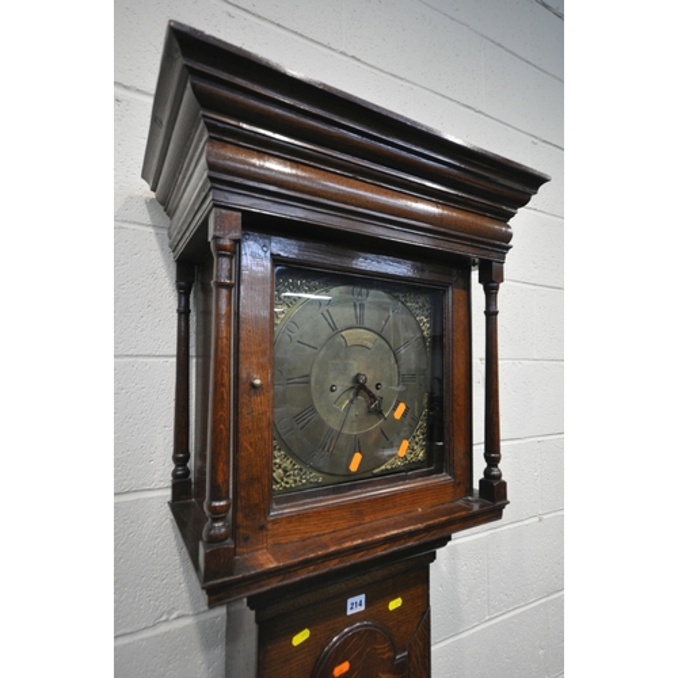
1. what length is the turned wooden column @ 221,397
A. 54.7 cm
B. 39.0 cm
B. 39.0 cm
2. In this picture, how far from the camera is the turned wooden column @ 221,397?
A. 56.2 cm
B. 27.7 cm
C. 13.6 cm
A. 56.2 cm
